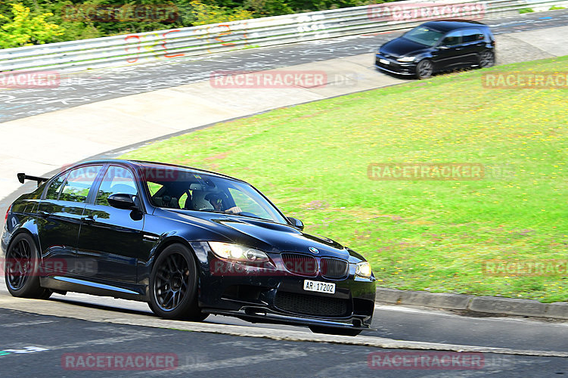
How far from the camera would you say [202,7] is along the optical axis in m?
72.2

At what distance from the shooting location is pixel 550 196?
28.7 metres

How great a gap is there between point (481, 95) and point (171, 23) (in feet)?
104

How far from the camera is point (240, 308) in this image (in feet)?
47.4

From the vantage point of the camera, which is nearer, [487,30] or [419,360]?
[419,360]

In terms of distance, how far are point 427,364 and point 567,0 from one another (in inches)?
2649

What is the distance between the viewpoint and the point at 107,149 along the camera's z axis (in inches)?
1497

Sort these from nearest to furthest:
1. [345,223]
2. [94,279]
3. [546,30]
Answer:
1. [94,279]
2. [345,223]
3. [546,30]

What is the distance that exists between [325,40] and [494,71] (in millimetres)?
15929

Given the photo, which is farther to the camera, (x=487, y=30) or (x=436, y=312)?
(x=487, y=30)

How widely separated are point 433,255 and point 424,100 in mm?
21270

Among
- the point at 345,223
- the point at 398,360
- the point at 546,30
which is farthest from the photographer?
the point at 546,30

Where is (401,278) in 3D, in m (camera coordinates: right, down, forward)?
(1.57, 1.19, 21.83)

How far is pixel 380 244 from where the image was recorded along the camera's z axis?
24826mm

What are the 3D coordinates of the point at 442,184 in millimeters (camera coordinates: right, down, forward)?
(3008, -94, 31248)

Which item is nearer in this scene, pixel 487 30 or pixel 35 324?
pixel 35 324

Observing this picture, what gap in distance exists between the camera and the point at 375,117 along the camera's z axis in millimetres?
41938

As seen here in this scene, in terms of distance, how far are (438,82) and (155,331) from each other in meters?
37.1

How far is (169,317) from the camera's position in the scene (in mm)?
14960

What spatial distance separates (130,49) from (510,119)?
72.7 feet

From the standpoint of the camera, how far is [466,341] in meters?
16.2

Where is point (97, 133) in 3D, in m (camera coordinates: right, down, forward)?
(-4.63, -1.38, 40.72)

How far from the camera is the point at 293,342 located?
13.7m
